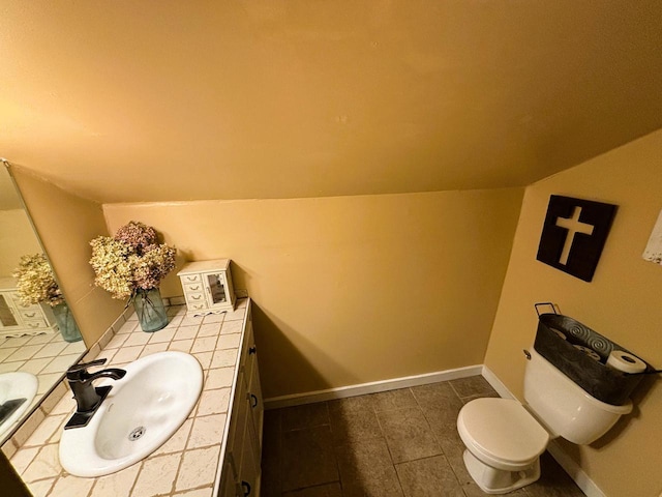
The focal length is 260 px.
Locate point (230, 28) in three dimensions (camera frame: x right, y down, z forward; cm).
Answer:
(-21, -47, 56)

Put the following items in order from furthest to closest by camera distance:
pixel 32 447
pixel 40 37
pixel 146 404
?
pixel 146 404
pixel 32 447
pixel 40 37

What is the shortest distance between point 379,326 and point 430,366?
0.59 meters

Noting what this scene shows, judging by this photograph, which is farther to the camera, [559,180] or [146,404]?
[559,180]

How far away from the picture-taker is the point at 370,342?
180 centimetres

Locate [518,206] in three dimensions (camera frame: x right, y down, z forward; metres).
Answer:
(1.15, -0.26, 1.61)

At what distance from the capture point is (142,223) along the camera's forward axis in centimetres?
131

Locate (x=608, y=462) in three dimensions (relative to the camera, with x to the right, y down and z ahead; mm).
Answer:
(1306, 1005, 1240)

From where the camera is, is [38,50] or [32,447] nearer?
[38,50]

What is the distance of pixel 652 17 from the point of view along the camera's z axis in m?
0.59

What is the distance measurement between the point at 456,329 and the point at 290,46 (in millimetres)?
1926

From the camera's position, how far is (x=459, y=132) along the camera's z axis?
3.22 feet

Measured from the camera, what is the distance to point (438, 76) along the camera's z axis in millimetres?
725

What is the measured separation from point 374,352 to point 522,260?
112 centimetres

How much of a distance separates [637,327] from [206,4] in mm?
1805

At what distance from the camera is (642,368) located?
3.32 feet

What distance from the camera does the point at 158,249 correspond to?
3.93 feet

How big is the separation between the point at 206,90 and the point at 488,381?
2482mm

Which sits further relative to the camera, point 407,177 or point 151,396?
point 407,177

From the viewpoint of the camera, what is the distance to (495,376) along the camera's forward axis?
1.95 meters

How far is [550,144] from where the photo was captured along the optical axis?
1.11m

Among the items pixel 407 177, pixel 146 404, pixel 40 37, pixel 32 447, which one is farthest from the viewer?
pixel 407 177

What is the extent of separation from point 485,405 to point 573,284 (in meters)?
0.78
